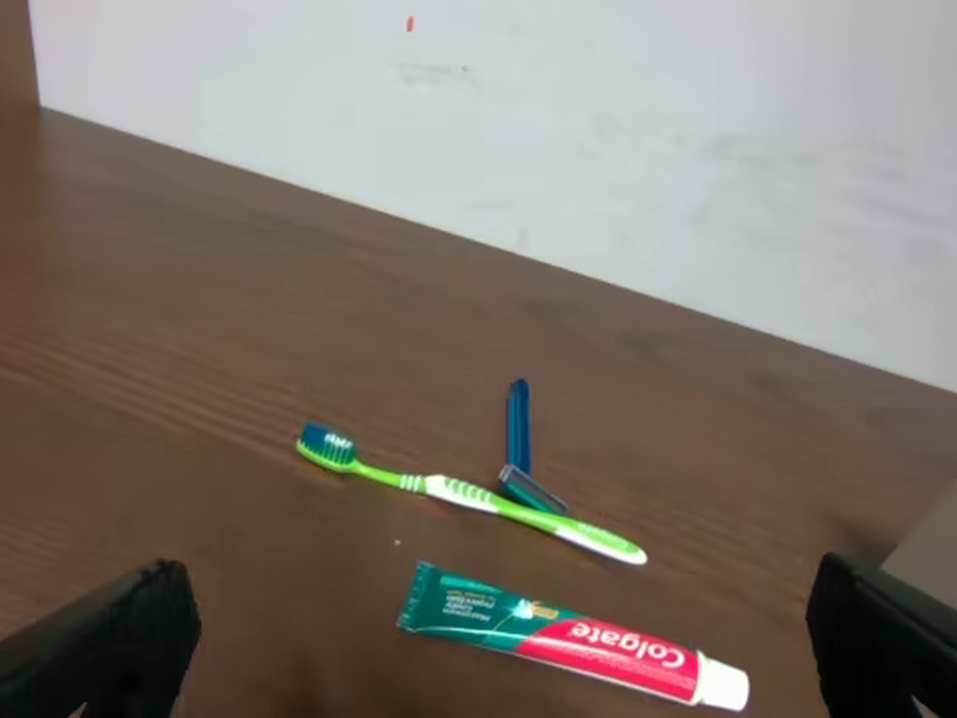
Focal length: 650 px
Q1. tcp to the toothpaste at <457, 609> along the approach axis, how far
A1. 12.5 centimetres

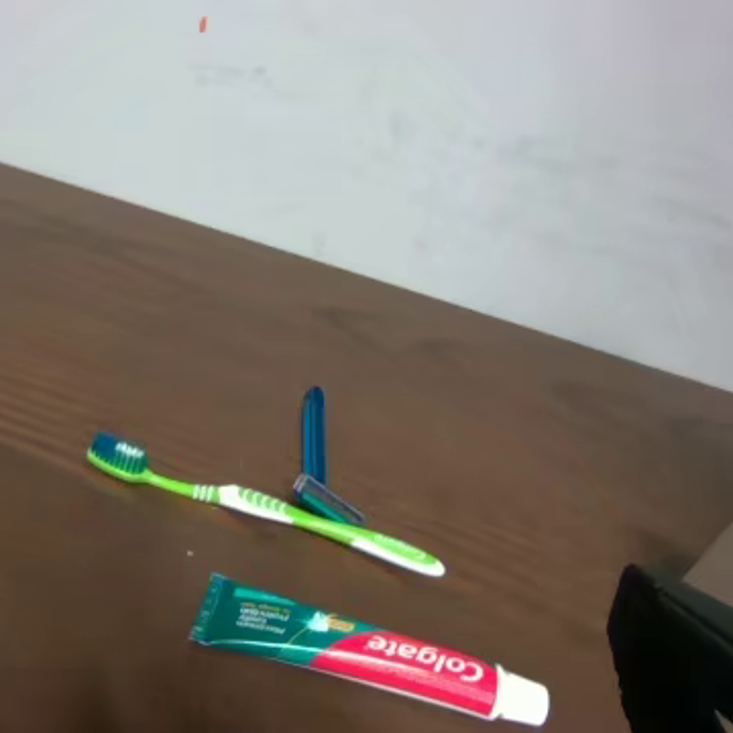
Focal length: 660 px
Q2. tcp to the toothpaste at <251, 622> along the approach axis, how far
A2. 12.5 centimetres

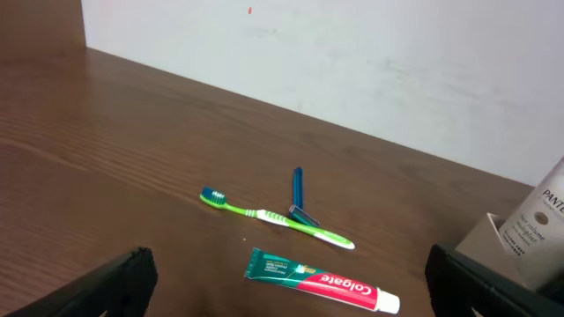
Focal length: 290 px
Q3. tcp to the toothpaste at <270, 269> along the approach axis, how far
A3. 12.5 centimetres

